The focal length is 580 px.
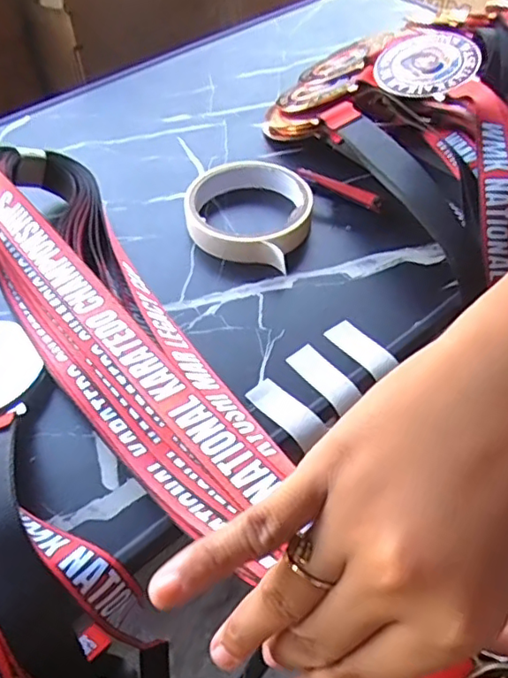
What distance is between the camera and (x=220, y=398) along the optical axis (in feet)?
0.96

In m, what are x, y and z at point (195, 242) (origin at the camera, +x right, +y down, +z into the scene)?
(-0.041, -0.067, 0.406)

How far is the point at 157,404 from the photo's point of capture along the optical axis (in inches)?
10.57

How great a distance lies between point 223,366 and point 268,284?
0.236ft

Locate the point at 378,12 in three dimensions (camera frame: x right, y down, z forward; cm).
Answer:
(14.3, -37.2, 68.0)

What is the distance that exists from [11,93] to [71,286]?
1.590ft

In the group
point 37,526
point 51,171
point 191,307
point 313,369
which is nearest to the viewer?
point 37,526

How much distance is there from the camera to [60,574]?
0.807 feet

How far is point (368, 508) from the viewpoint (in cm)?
16.1

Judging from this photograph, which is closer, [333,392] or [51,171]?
[333,392]

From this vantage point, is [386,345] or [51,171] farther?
[51,171]

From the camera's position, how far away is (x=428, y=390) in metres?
0.17

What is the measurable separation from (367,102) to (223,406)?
0.995 ft

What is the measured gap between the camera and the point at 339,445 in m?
0.18

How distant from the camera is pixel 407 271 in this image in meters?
0.39

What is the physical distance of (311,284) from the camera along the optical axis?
0.38 meters

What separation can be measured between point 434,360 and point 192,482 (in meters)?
0.13

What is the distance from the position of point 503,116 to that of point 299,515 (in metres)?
0.34

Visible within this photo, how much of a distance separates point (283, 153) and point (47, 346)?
267 mm

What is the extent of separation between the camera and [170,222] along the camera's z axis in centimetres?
42.6

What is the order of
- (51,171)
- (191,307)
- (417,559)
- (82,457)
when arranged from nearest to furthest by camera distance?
(417,559) → (82,457) → (191,307) → (51,171)

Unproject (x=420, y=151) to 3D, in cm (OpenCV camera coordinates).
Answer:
(12.1, -13.6, 42.9)

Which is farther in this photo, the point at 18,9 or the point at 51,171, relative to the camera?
the point at 18,9
